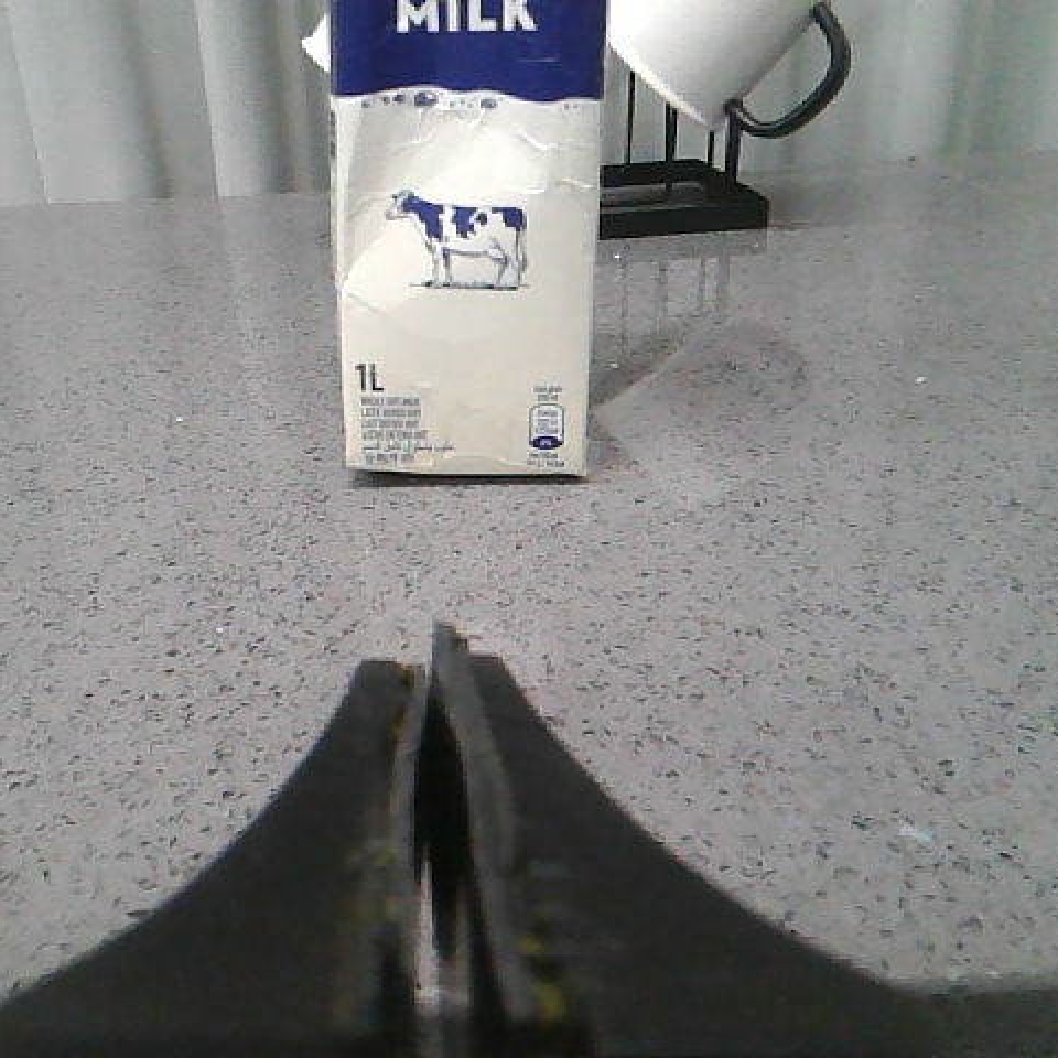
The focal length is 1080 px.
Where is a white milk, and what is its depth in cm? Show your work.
Pixel: (466, 307)
Edge pixels: (333, 239), (598, 239)
Span in the image = 598 - 333 = 265 px
Actual span ≈ 7.4 cm
Distance = focal length × actual span / span in the image = 1080 × 7.4 / 265 = 30.2 cm
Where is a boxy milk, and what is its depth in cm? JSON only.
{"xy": [470, 241], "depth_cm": 29.9}
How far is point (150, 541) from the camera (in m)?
0.314
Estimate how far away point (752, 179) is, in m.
0.724
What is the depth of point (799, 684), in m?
0.239
